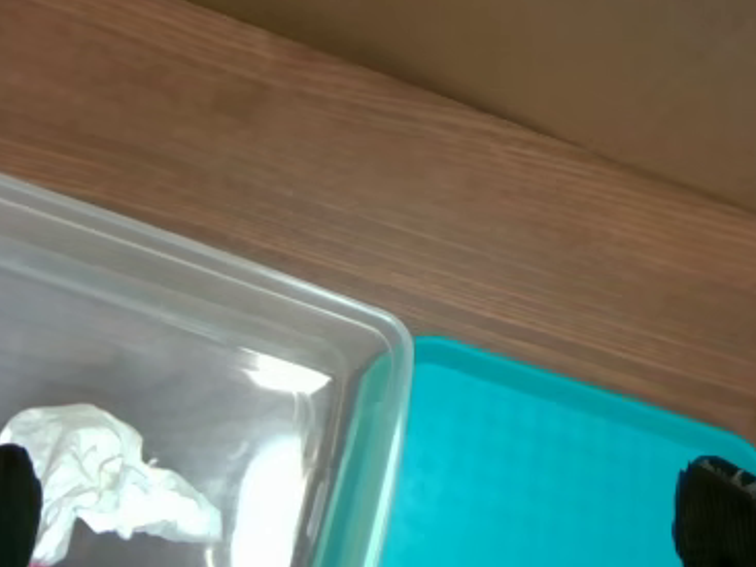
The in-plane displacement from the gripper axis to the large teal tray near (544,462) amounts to 11.8 centimetres right and 23.9 centimetres down.
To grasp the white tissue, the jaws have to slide left.
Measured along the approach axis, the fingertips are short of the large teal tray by 25.2 centimetres.
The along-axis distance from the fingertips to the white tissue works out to 16.0 centimetres.
